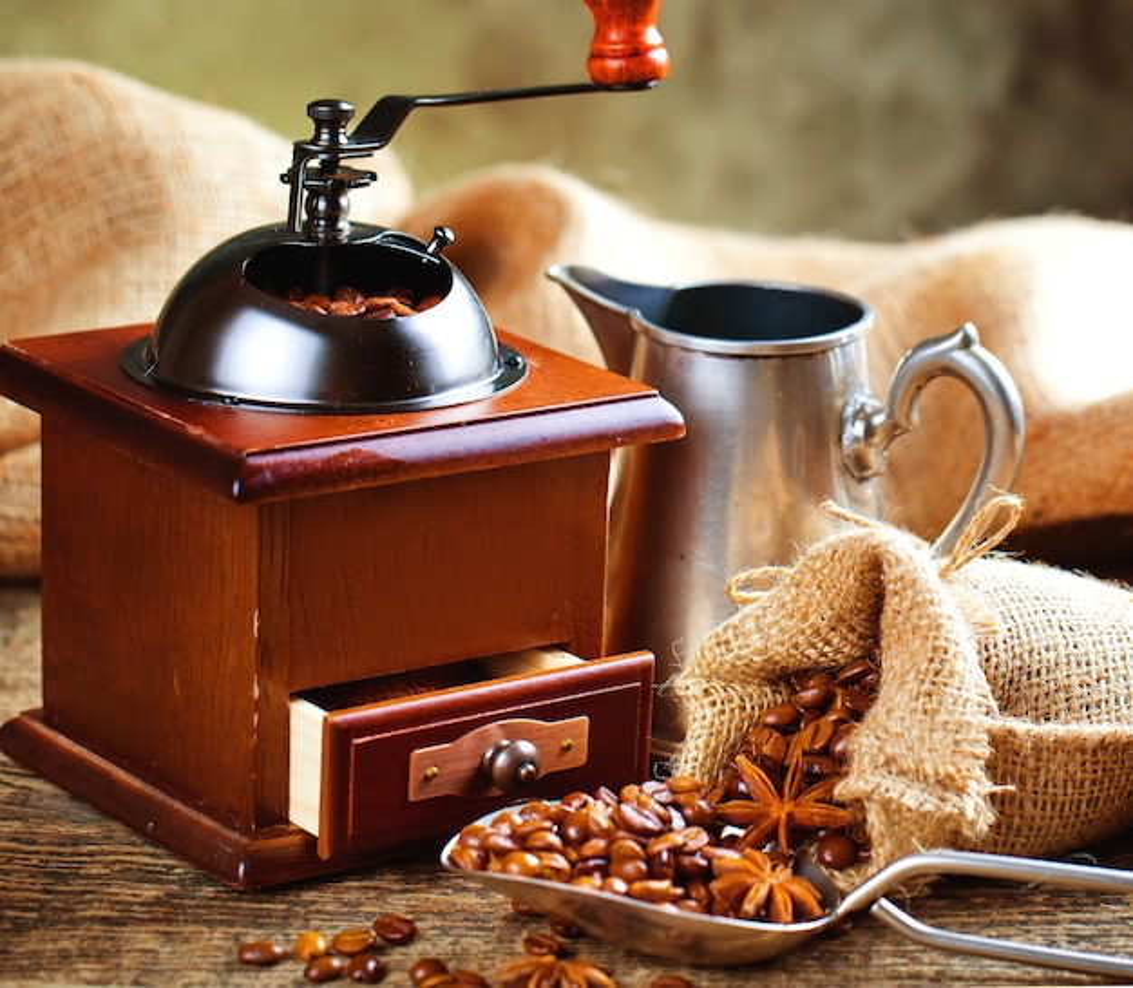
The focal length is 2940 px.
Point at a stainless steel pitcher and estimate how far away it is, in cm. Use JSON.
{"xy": [757, 444], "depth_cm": 84.4}
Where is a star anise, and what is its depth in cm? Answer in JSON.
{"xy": [780, 806], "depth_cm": 76.5}
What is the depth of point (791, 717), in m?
0.787
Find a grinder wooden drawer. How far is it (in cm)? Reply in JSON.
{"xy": [449, 739], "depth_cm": 77.2}
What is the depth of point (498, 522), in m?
0.796
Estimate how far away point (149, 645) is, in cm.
79.6
